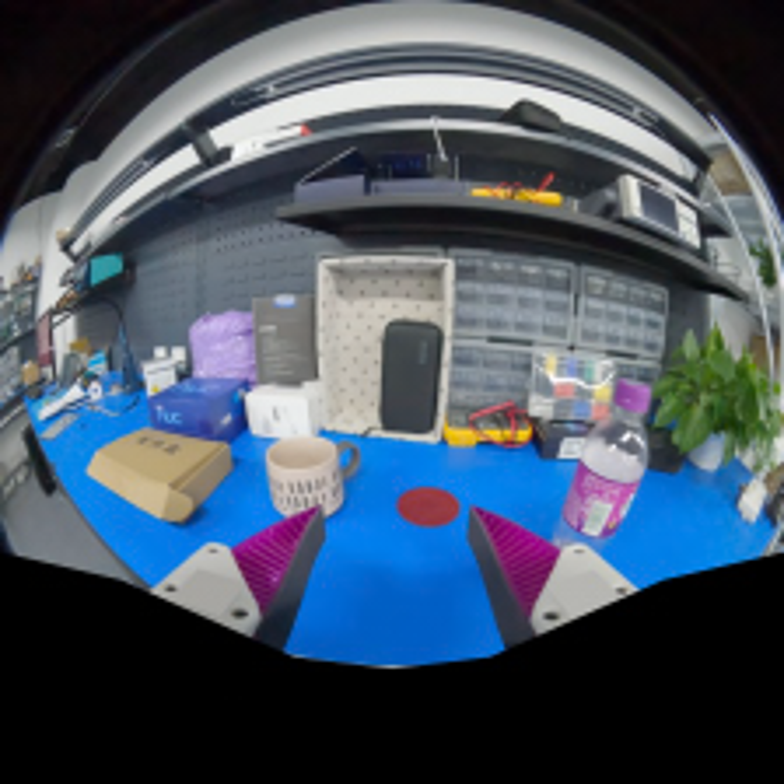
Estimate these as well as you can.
Which way should the camera pan to bring the purple container @ (222, 348) to the middle of the frame: right or left? -> left
Drag the purple container @ (222, 348) horizontally toward the nearest side edge of the frame. Which of its sides is at the back, left or right? -> right
Suppose the image is mirrored across its vertical midline. Is the tan box @ (159, 470) then right or left of centre? -> right
